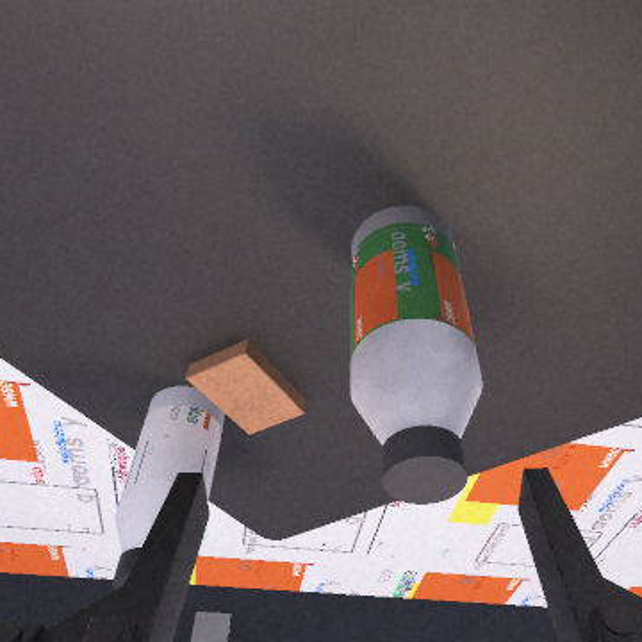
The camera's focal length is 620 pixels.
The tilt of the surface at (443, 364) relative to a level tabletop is 64 deg.
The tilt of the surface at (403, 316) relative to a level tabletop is 90 deg.
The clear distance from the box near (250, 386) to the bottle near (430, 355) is 0.081 m.
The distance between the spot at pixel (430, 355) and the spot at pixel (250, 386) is 0.170 m.
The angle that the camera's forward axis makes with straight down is 42 deg.
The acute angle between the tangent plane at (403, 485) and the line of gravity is 90 deg.
